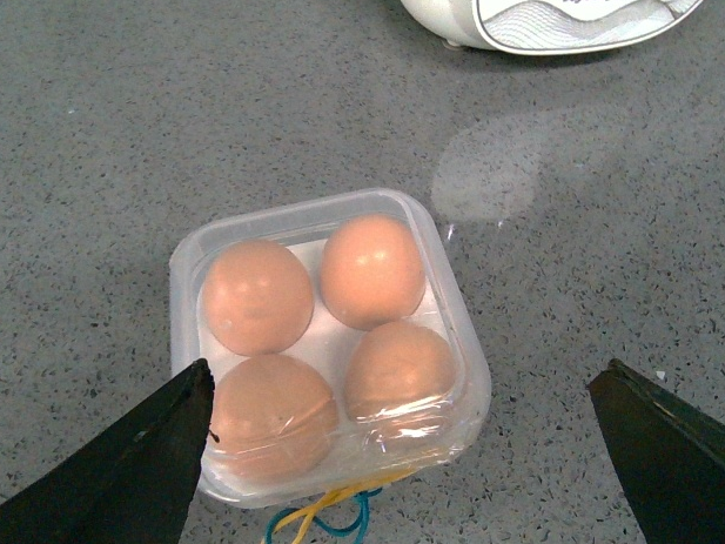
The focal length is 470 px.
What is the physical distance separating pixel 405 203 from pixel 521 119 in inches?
6.49

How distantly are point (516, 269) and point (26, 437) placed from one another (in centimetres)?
22.5

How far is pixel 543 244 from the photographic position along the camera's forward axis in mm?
239

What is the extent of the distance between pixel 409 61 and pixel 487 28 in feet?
0.213

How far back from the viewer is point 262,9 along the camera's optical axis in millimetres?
357

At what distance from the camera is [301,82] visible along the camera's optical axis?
30.8 centimetres

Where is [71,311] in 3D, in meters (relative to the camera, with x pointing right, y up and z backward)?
(-0.135, -0.019, -0.214)

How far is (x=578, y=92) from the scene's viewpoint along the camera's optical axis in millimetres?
308

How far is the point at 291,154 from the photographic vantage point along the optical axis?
0.888ft

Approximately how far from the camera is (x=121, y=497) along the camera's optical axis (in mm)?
67

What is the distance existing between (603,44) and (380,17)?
15.8 cm

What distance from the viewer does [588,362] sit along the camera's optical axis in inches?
8.03

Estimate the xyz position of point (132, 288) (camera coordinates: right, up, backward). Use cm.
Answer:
(-10.9, -0.8, -22.1)

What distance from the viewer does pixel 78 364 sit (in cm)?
20.0

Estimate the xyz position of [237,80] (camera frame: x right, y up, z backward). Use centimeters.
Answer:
(-8.2, 12.6, -30.8)

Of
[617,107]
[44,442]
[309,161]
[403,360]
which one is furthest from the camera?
[617,107]

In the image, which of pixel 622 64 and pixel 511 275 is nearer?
pixel 511 275

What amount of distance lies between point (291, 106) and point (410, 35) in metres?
0.113

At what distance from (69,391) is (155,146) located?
148mm

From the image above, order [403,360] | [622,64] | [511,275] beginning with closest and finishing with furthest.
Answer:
[403,360] → [511,275] → [622,64]

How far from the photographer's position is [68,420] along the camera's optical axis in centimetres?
18.7

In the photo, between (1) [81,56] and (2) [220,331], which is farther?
(1) [81,56]

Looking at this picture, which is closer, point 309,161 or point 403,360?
point 403,360
